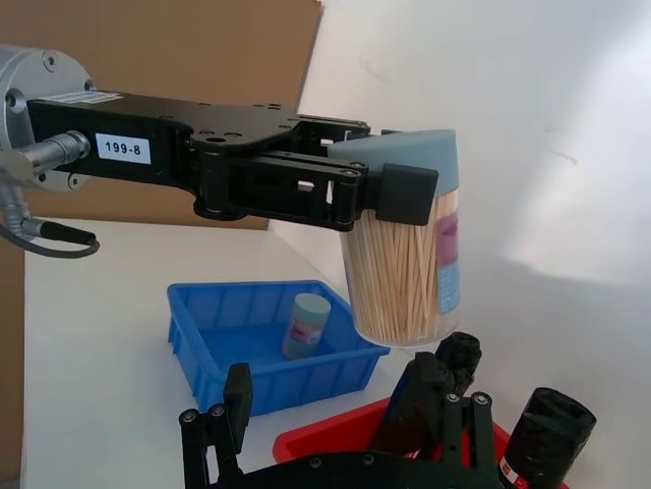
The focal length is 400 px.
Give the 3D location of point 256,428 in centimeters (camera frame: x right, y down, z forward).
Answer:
(-7.0, 19.3, 42.1)

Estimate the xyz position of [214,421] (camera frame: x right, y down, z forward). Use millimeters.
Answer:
(-38, 61, 139)

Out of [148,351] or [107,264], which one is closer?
[148,351]

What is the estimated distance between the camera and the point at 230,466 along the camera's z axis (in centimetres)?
12.1

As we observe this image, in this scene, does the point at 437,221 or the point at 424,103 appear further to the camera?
the point at 424,103

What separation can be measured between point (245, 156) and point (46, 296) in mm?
528

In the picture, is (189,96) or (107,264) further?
(189,96)

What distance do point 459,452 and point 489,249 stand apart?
1.472ft

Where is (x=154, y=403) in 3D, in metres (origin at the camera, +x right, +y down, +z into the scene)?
(-0.175, 0.164, 0.411)

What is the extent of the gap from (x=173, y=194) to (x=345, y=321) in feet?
1.541

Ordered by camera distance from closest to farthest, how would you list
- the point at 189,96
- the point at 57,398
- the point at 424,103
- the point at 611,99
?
1. the point at 57,398
2. the point at 611,99
3. the point at 424,103
4. the point at 189,96

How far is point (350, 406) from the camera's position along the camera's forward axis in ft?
1.600

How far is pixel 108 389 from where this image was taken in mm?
412

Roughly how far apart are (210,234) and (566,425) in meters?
0.712

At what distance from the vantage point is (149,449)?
365mm

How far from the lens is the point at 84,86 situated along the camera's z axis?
6.75 inches

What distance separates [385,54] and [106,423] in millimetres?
664

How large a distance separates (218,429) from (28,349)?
414mm

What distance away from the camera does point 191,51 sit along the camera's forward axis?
2.344ft

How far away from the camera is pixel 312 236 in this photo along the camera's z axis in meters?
0.851

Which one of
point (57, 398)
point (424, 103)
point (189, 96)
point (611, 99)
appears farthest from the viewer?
point (189, 96)

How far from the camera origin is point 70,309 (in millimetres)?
512

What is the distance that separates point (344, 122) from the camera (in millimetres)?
193
